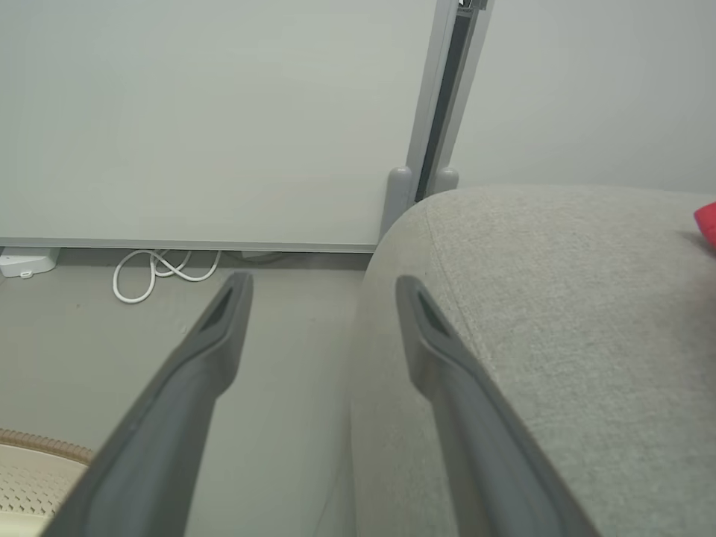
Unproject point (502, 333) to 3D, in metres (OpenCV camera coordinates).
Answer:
(0.075, 0.034, 0.198)

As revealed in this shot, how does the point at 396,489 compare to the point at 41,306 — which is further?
the point at 41,306

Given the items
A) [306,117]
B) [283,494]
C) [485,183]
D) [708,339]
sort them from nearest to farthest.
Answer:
[708,339] < [283,494] < [306,117] < [485,183]

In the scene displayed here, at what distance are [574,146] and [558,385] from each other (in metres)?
0.596

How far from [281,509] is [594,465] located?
394 mm

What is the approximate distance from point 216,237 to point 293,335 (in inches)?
9.33

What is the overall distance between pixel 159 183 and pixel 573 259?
60.8cm

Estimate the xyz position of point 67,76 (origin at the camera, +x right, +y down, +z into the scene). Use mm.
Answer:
(-416, -277, 476)

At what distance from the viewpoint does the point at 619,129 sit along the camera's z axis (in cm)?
61.9

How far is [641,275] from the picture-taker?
8.58 inches

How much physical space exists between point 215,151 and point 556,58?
53.0 centimetres

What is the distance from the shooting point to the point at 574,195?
32.1 cm

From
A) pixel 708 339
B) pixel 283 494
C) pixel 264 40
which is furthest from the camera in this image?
pixel 264 40

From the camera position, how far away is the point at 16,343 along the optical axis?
1.767 ft

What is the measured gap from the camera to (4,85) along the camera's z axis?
0.470 meters

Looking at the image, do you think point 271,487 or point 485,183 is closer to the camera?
point 271,487

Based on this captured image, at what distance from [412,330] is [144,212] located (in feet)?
2.211

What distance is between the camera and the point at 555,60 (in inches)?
21.36

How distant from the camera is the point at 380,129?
582 mm

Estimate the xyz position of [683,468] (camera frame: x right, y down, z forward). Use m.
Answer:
(0.117, 0.072, 0.135)

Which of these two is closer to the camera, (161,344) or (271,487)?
(271,487)

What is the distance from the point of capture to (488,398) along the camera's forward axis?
6.9cm

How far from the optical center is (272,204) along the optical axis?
642 millimetres
